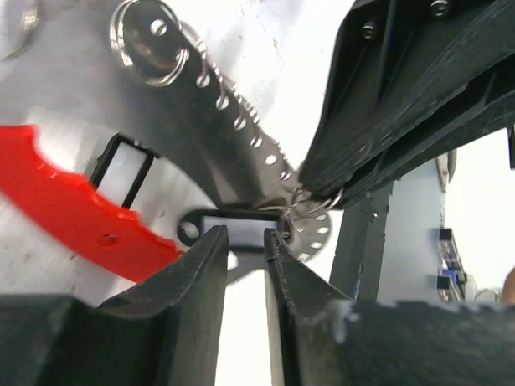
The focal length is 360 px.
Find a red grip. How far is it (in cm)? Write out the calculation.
Position in the image: (100, 229)
Edges: (43, 228), (85, 177)
Apparent span = √((85 - 43)² + (228 - 177)²) = 66 px
Physical span ≈ 2.5 cm
Distance from the camera = focal length × physical span / apparent span = 360 × 2.5 / 66 = 13.6 cm
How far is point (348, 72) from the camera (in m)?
0.15
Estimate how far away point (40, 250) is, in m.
0.14
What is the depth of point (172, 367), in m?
0.07
